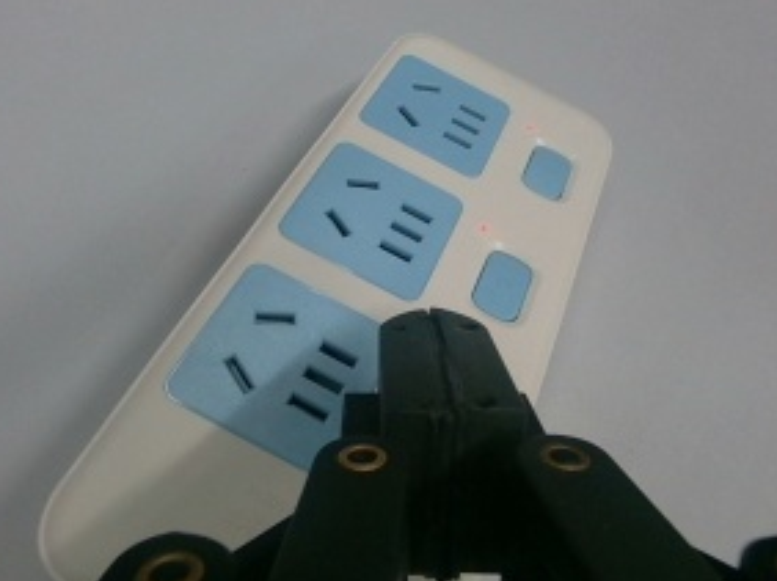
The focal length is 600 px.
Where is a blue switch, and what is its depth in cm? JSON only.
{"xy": [502, 279], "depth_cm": 13.8}
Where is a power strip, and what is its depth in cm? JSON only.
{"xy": [431, 210], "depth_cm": 14.2}
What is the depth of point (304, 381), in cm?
11.4
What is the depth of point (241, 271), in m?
0.122
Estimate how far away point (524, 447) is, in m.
0.074
